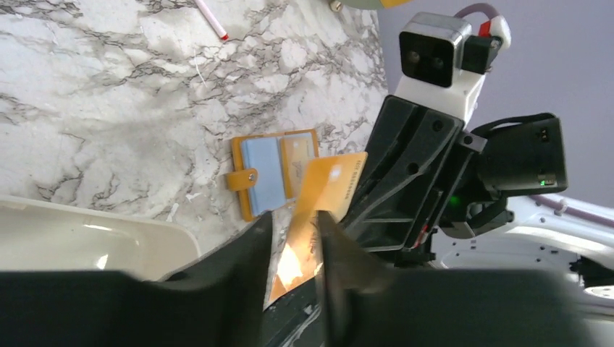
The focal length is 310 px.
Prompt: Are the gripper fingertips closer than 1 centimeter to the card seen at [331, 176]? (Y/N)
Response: N

